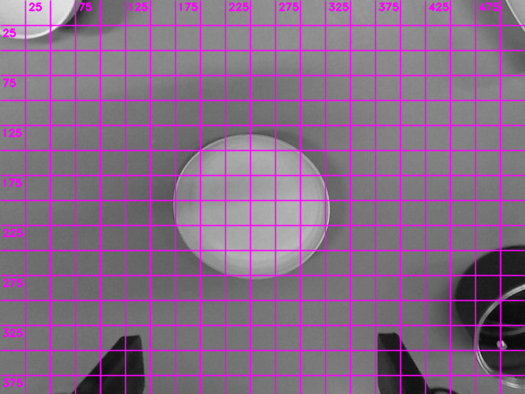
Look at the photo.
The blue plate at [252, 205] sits 370 mm from the gripper's fingertips.
